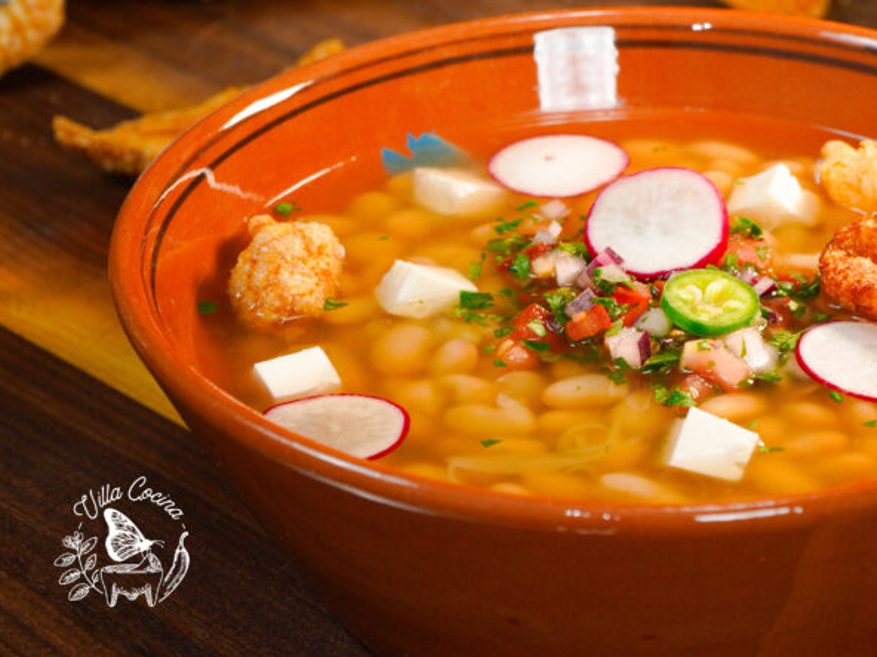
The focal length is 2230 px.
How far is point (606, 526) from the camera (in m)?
0.340
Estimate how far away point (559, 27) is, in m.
0.500
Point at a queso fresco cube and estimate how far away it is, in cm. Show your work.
Position in the image: (419, 289)
Opposite edges: (375, 292), (476, 286)
Apparent size = √((476 - 375)² + (292 - 286)²) = 101 px
True size ≈ 2.1 cm
Distance = focal length × true size / apparent size = 2230 × 2.1 / 101 = 46.4 cm
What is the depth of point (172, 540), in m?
0.435
